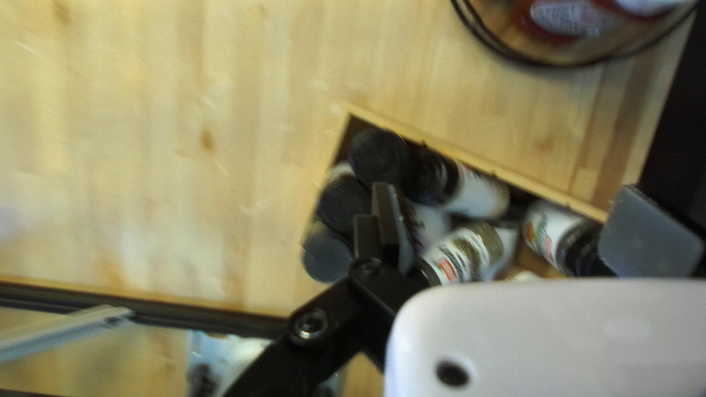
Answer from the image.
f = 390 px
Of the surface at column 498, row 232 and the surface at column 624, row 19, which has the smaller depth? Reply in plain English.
That would be the surface at column 624, row 19.
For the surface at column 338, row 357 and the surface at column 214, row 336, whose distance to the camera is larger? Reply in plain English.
It's the surface at column 214, row 336.
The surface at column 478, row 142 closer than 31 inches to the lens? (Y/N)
Y
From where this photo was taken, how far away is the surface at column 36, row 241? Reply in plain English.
About 17.3 inches.
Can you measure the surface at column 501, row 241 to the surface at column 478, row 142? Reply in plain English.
Around 4.2 inches.
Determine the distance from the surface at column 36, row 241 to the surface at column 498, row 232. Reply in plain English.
Roughly 19.8 inches in a straight line.
